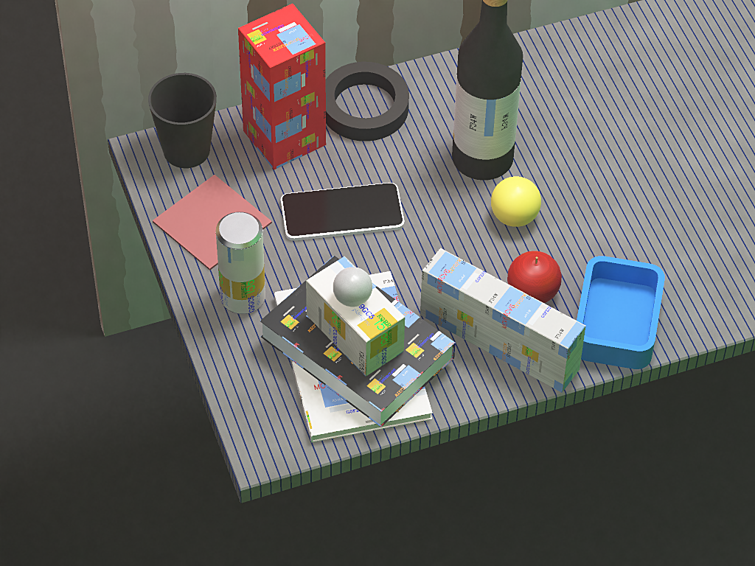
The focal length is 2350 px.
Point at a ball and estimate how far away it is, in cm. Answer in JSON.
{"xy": [352, 287], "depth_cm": 258.2}
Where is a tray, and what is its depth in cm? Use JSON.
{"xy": [620, 311], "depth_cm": 275.4}
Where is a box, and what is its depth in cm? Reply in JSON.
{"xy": [283, 85], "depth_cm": 276.4}
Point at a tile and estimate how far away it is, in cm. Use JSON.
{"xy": [203, 217], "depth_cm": 282.7}
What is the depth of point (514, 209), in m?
2.786
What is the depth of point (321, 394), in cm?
266.6
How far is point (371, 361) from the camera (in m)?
2.627
